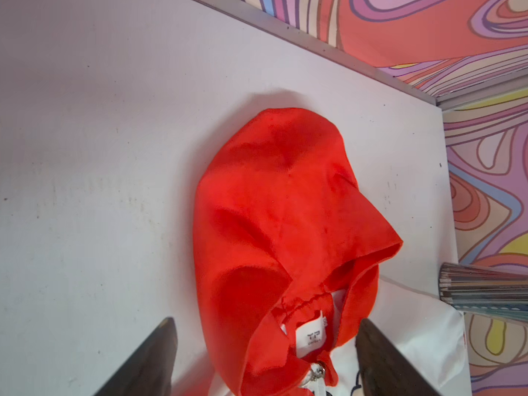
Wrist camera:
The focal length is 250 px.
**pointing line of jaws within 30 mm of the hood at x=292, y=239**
No

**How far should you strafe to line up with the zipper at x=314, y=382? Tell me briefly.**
Roughly 52 mm right.

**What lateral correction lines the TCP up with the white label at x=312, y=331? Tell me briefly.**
Just about 51 mm right.

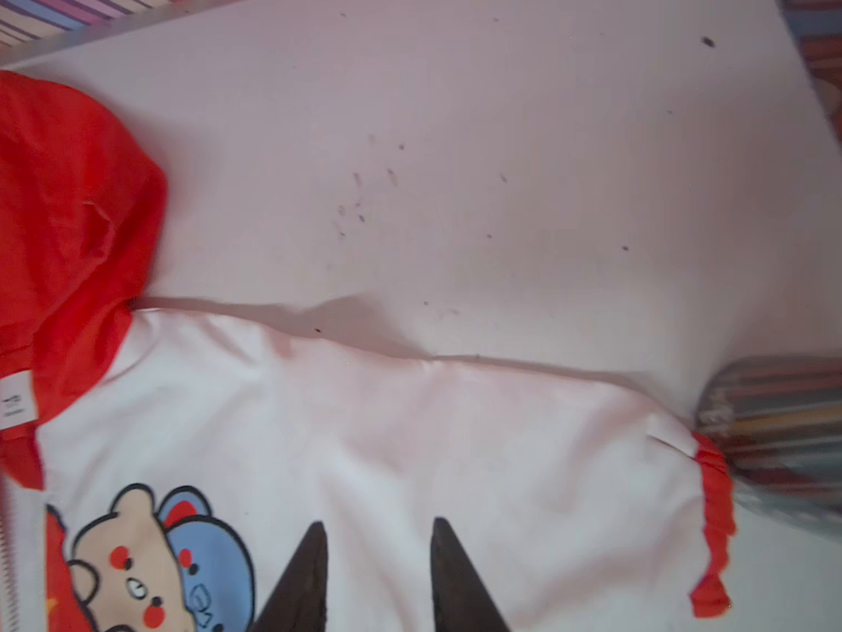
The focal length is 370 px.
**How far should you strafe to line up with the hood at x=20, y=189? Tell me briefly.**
Roughly 262 mm left.

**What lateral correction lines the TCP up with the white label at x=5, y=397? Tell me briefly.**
Just about 250 mm left.

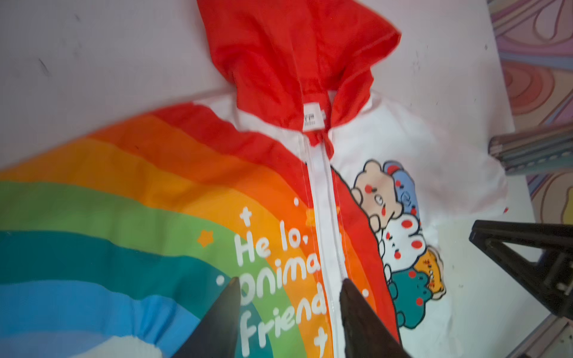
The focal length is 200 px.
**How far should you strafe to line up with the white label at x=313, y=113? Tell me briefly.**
Roughly 35 mm right.

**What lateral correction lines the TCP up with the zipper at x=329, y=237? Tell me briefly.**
Just about 53 mm right.

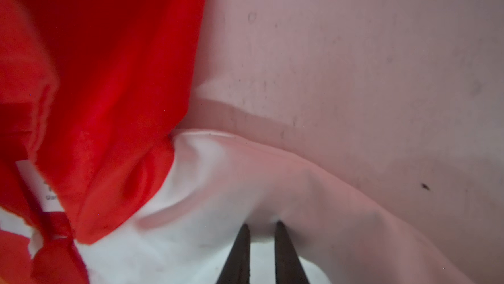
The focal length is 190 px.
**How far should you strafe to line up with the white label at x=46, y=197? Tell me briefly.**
Roughly 125 mm left.

